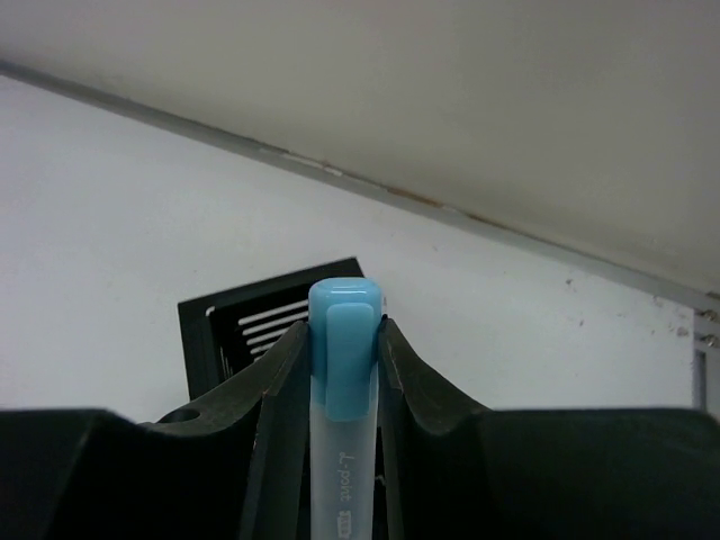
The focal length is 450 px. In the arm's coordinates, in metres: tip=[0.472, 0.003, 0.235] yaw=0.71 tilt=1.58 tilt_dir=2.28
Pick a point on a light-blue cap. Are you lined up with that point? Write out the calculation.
Light-blue cap: pixel (347, 360)
Where the gripper would land if it went straight down: (346, 330)
Error right in the image ≈ 0.000 m
Error up in the image ≈ -0.013 m
Image right, in the arm's axes = (cos(yaw), sin(yaw)) = (cos(0.71), sin(0.71)) = (0.758, 0.652)
Image up, in the arm's axes = (-sin(yaw), cos(yaw)) = (-0.652, 0.758)
Move = error right × image right + error up × image up = 0.000 × (0.758, 0.652) + (-0.013) × (-0.652, 0.758) = (0.008, -0.010) m
Target = tip + move = (0.472, 0.003) + (0.008, -0.010) = (0.480, -0.007) m
Distance to move = √(0.008² + (-0.010)²) = 0.013 m
Lined up (within 0.02 m)? 0.013 < 0.02, so yes
